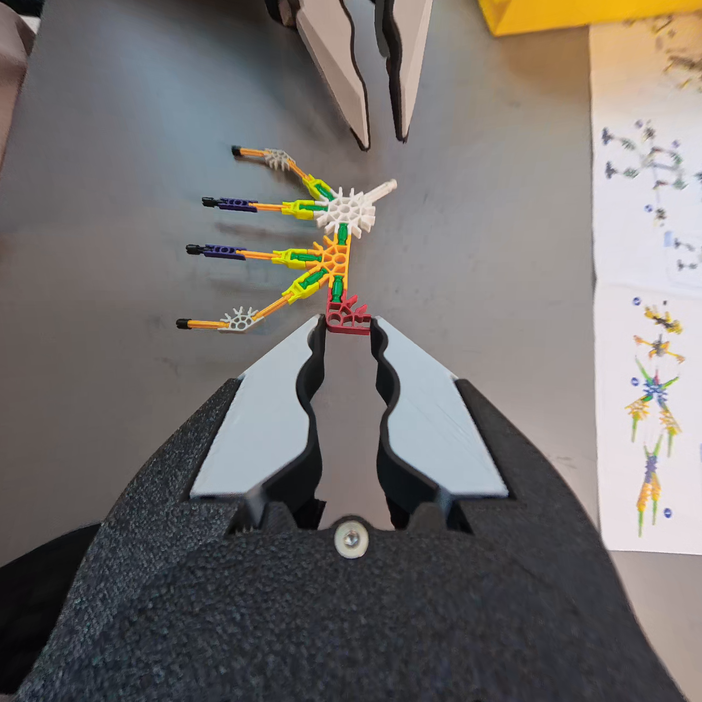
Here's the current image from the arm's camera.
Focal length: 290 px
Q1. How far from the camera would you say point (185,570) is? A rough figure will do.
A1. 0.05 metres.

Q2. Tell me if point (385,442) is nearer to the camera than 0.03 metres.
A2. No.

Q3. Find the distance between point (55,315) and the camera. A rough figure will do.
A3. 0.17 metres.

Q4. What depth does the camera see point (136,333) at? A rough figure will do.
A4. 0.17 metres.

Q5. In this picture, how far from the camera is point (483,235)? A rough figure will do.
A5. 0.22 metres.

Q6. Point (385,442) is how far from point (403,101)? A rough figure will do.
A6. 0.19 metres.

